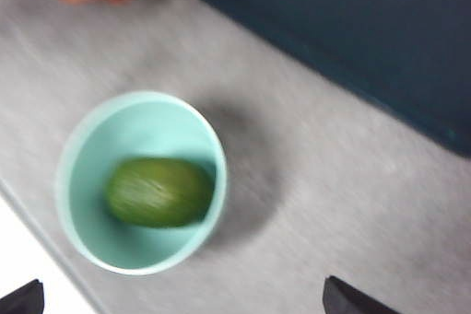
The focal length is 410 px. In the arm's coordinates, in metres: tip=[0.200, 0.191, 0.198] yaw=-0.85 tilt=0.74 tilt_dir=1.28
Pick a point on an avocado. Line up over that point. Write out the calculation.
Avocado: at (152, 191)
Going straight down, the gripper lands at: (294, 293)
Error right in the picture ≈ -0.076 m
Error up in the picture ≈ 0.061 m
Picture right, in the arm's axes = (cos(yaw), sin(yaw)) = (cos(-0.85), sin(-0.85)) = (0.660, -0.751)
Picture up, in the arm's axes = (-sin(yaw), cos(yaw)) = (0.751, 0.660)
Move = error right × picture right + error up × picture up = -0.076 × (0.660, -0.751) + 0.061 × (0.751, 0.660) = (-0.004, 0.097) m
New position = tip + move = (0.200, 0.191) + (-0.004, 0.097) = (0.196, 0.288) m
Distance to move = √((-0.004)² + 0.097²) = 0.097 m
Lined up already (within 0.02 m)? 0.097 ≥ 0.02, so no
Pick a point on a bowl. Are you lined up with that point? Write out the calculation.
Bowl: at (142, 123)
Going straight down, the gripper lands at: (294, 293)
Error right in the picture ≈ -0.096 m
Error up in the picture ≈ 0.119 m
Picture right, in the arm's axes = (cos(yaw), sin(yaw)) = (cos(-0.85), sin(-0.85)) = (0.660, -0.751)
Picture up, in the arm's axes = (-sin(yaw), cos(yaw)) = (0.751, 0.660)
Move = error right × picture right + error up × picture up = -0.096 × (0.660, -0.751) + 0.119 × (0.751, 0.660) = (0.026, 0.151) m
New position = tip + move = (0.200, 0.191) + (0.026, 0.151) = (0.226, 0.342) m
Distance to move = √(0.026² + 0.151²) = 0.153 m
Lined up (within 0.02 m)? 0.153 ≥ 0.02, so no
